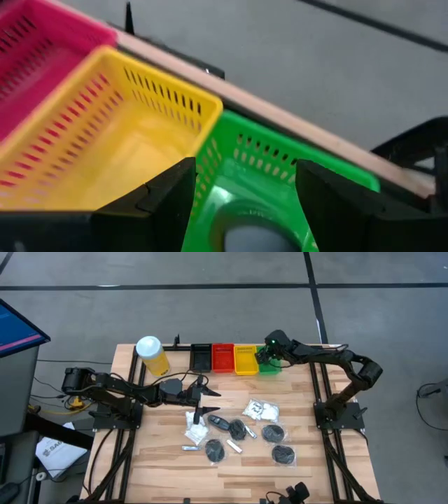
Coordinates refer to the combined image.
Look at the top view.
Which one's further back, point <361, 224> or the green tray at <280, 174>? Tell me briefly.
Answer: The farther one is the green tray at <280, 174>.
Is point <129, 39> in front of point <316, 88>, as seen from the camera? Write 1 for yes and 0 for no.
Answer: 1
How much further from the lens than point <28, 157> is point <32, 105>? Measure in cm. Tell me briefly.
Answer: That's about 6.7 centimetres.
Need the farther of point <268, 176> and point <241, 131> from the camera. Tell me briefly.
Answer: It's point <268, 176>.
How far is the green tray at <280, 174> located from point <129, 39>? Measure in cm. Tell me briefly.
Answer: 21.3 centimetres
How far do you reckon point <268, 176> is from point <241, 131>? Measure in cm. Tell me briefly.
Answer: Straight line: 5.3 centimetres.
